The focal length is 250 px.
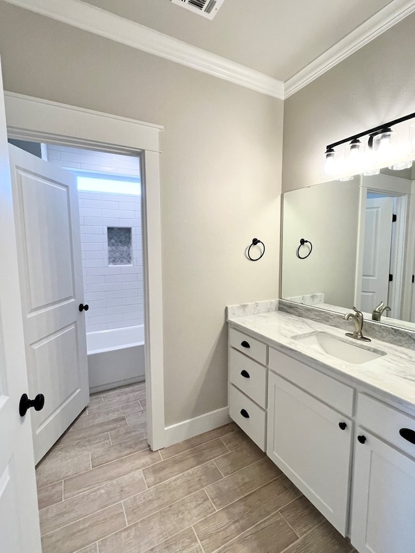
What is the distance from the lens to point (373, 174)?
59.6 inches

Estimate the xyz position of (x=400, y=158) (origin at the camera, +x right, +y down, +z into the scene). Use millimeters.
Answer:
(1048, -641, 1380)

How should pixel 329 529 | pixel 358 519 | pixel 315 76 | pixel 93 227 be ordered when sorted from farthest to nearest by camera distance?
1. pixel 93 227
2. pixel 315 76
3. pixel 329 529
4. pixel 358 519

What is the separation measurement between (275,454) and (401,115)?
6.65ft

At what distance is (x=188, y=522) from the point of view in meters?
1.30

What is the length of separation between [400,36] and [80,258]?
246cm

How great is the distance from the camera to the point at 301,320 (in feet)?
6.19

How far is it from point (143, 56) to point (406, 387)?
7.02ft

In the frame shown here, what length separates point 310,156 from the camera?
6.08 feet

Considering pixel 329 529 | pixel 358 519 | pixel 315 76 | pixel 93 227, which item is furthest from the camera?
pixel 93 227

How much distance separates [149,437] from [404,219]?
2123 millimetres

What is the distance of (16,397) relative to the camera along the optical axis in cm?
79

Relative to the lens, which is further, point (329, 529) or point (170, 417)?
point (170, 417)

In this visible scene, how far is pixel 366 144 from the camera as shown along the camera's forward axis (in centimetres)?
152

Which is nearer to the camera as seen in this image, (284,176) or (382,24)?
(382,24)

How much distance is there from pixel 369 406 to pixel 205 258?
123cm

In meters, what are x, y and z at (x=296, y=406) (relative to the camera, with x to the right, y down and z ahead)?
(0.48, 0.69, 1.36)

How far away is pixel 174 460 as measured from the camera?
5.55ft

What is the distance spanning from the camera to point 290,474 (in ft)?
4.64

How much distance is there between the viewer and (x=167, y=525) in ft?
4.22

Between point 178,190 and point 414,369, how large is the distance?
1577mm

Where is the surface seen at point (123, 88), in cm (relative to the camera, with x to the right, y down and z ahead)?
(-49, -110, 148)
